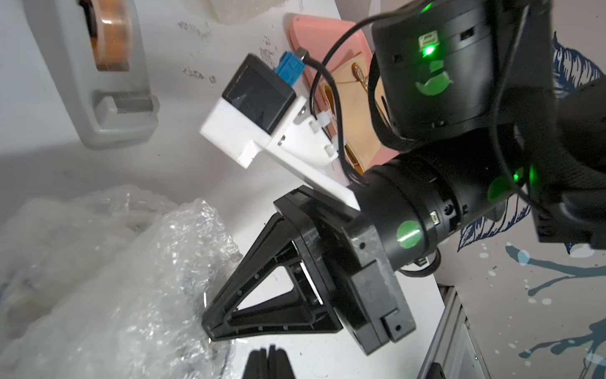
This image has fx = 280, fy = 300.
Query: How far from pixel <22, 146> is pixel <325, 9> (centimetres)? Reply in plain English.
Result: Around 53.9 centimeters.
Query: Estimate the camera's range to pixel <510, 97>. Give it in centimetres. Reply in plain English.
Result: 14.9 centimeters or so.
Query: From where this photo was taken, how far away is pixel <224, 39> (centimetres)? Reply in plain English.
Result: 32.3 centimeters, roughly.
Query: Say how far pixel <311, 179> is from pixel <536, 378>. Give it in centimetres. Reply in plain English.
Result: Close to 77.5 centimeters.
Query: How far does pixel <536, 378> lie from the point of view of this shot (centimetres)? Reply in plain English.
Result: I'd estimate 63.5 centimeters.
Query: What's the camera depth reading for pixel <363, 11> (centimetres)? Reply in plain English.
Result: I'd estimate 64.6 centimeters.
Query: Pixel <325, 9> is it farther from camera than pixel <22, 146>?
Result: yes
